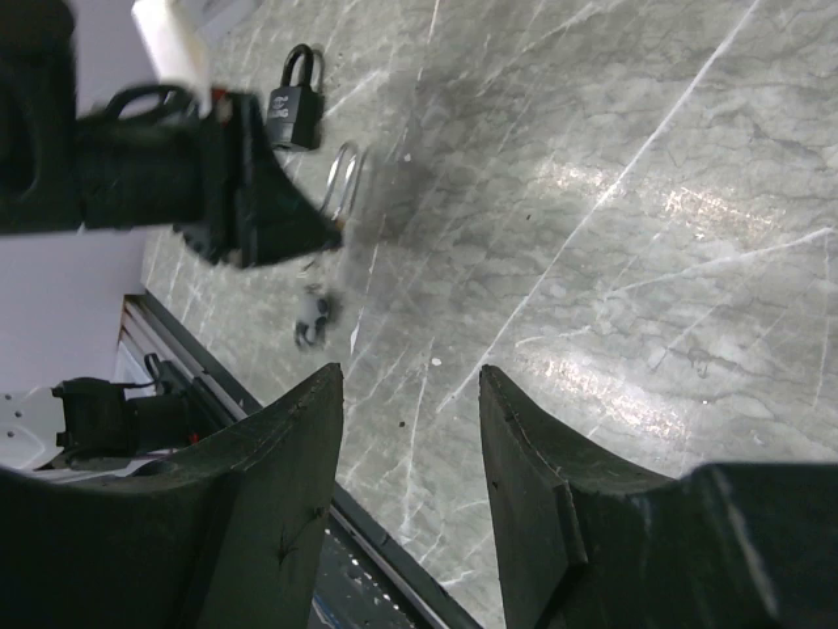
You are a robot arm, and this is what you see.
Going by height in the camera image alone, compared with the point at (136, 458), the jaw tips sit higher.
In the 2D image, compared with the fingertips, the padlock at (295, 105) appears higher.
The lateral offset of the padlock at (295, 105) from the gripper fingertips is 10.7 centimetres to the left.
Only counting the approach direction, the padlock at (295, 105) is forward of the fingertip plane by 31.8 centimetres.
